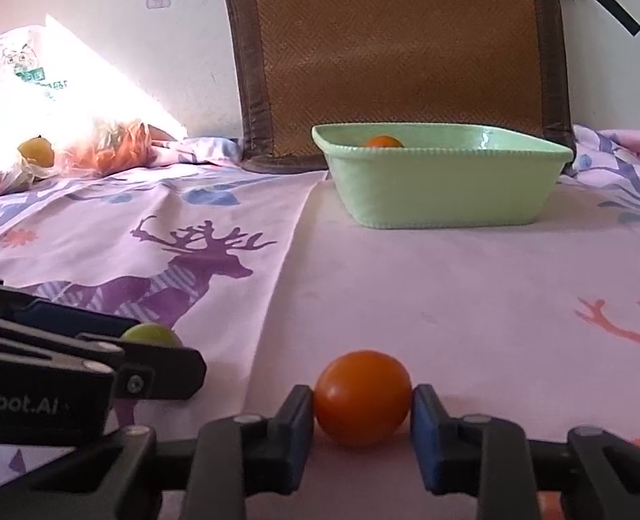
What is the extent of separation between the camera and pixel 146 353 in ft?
0.457

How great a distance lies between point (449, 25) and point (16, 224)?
0.475 m

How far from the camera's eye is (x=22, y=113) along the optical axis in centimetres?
54.5

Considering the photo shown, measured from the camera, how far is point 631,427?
0.144 metres

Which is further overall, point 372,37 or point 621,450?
point 372,37

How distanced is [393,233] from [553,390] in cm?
16.3

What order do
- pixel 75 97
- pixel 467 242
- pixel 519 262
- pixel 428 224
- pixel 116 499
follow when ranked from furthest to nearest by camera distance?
pixel 75 97 → pixel 428 224 → pixel 467 242 → pixel 519 262 → pixel 116 499

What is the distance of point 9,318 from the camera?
0.159 m

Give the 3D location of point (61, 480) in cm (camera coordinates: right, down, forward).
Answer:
(-4.3, 3.5, 7.0)

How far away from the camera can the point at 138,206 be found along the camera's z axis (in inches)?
15.63

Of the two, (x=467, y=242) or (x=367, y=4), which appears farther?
(x=367, y=4)

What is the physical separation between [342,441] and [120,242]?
240 mm

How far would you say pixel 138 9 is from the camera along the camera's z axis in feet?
1.856

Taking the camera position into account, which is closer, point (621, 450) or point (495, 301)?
point (621, 450)

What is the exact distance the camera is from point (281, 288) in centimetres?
24.3

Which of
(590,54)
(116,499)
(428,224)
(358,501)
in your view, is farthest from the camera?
(590,54)

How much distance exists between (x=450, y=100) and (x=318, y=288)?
0.385 metres

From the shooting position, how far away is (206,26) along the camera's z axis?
56.8cm

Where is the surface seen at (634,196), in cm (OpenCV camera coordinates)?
(28.5, -6.1, 40.0)

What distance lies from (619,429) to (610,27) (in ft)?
1.808

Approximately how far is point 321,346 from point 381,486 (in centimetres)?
7.4

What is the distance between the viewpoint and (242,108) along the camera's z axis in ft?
1.948

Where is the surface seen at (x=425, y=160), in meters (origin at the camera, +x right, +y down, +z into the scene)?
(0.061, -0.058, 0.288)
